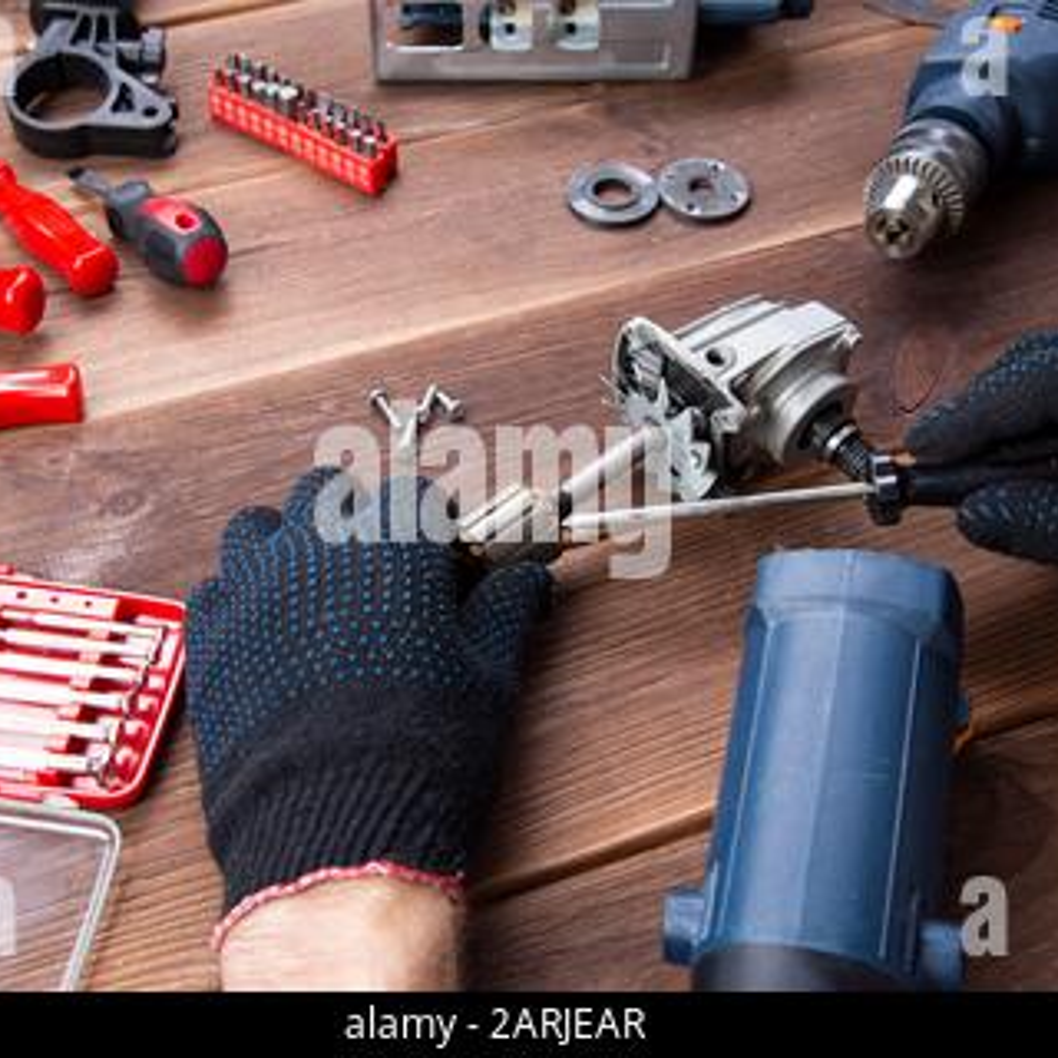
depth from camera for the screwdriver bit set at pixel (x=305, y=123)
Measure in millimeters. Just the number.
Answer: 1195
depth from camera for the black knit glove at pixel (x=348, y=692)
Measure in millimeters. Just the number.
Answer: 905
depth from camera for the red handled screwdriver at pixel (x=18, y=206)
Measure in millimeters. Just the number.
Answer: 1149
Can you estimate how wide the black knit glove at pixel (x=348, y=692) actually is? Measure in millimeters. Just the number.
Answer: 136
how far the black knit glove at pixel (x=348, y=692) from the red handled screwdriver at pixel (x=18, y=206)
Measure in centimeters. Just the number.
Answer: 39.2
